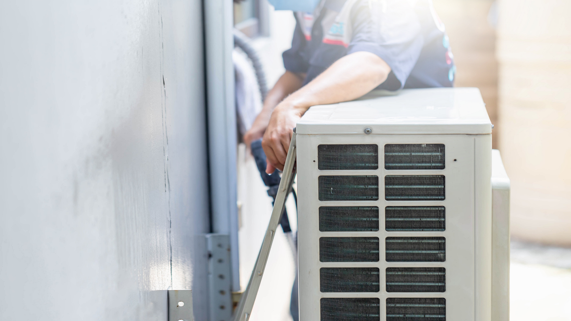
[request] What's nearer the camera in this picture, the unit top panel @ (402,113) or the flexible hose @ (254,59)?
[reply] unit top panel
[request] how long the ventilation grille @ (348,219) in real life
Report lengths in meters. Number only.
[reply] 0.09
[request] What's the distance to the ventilation grille @ (348,219) from the camera position, in meters? Number only.
[reply] 1.27
[request] The ventilation grille @ (348,219) to the flexible hose @ (254,59), how far, in meters? Number only.
[reply] 0.93
